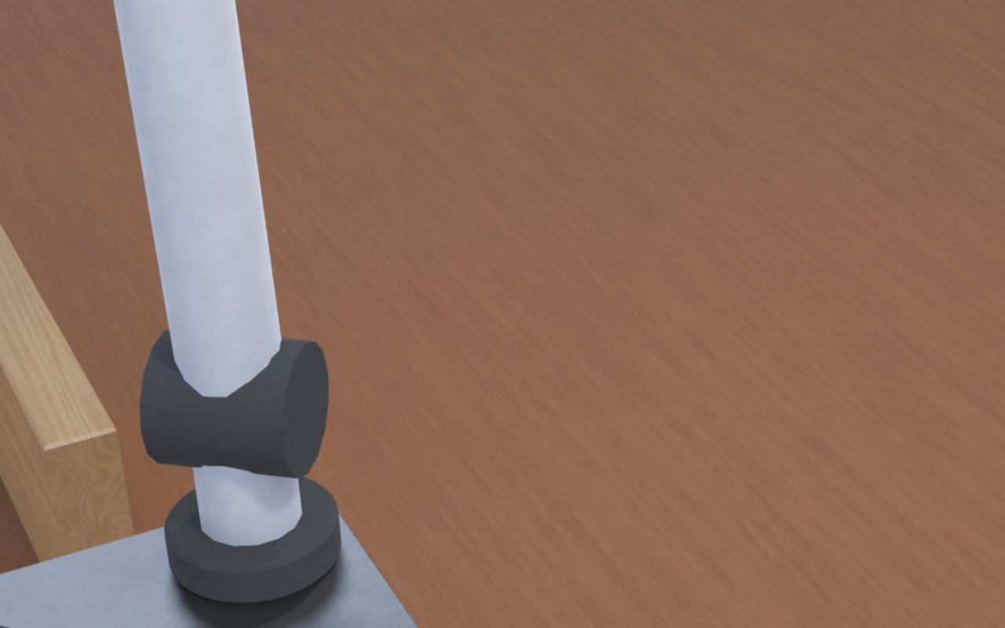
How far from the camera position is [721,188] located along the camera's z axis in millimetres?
3484

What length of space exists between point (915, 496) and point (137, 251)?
1328 mm

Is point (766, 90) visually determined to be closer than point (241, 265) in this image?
No

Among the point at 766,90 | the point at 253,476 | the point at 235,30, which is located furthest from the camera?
the point at 766,90

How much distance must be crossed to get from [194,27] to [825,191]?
219.5 centimetres

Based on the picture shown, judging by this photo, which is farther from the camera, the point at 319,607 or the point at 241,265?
the point at 319,607

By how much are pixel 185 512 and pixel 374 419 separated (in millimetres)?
1295

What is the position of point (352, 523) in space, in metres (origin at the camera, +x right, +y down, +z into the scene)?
(-0.190, 0.266, 2.724)

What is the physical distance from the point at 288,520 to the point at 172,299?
0.208 meters

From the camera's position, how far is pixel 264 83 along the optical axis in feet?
12.904

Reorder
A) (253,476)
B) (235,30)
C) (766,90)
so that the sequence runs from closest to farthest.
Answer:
(235,30)
(253,476)
(766,90)

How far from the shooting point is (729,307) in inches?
124.04

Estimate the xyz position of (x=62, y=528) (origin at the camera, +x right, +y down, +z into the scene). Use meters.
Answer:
(-0.498, 0.243, 2.434)

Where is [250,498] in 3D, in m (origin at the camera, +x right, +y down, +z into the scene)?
(-0.185, 0.136, 1.578)

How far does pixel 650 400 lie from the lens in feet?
9.649

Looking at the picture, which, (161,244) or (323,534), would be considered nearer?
(161,244)

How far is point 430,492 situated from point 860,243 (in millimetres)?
894

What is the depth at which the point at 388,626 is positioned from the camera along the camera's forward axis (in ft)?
5.133

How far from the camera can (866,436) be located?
111.80 inches

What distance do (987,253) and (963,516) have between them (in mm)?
691

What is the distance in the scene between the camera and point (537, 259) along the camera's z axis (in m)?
3.305

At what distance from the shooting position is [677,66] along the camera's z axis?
391.3 centimetres

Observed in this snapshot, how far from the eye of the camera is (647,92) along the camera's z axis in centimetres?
382.1
